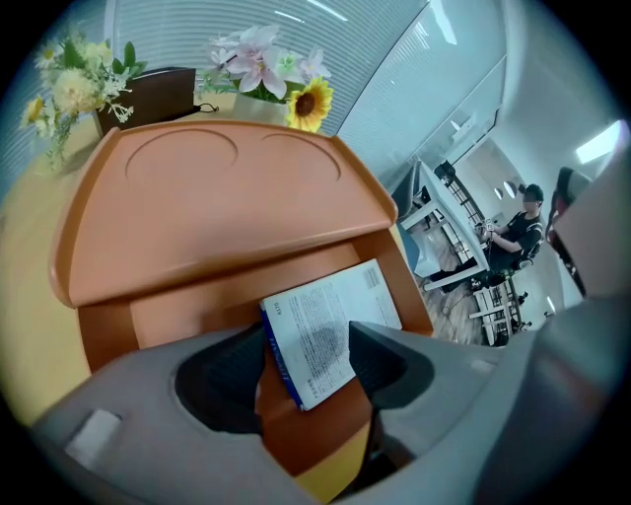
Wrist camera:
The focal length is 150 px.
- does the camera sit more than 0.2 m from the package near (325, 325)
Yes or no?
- No.
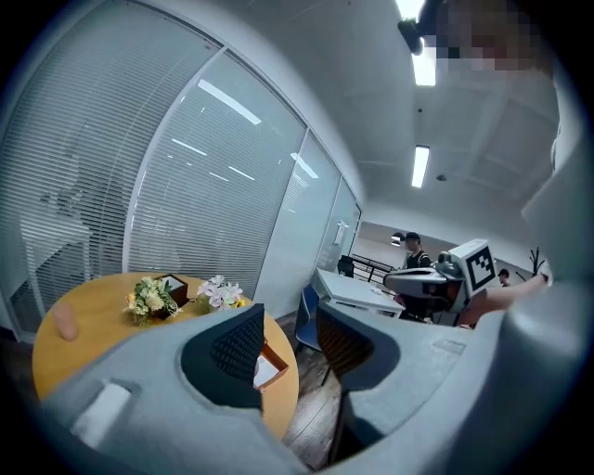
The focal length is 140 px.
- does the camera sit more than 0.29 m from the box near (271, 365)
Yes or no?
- Yes.
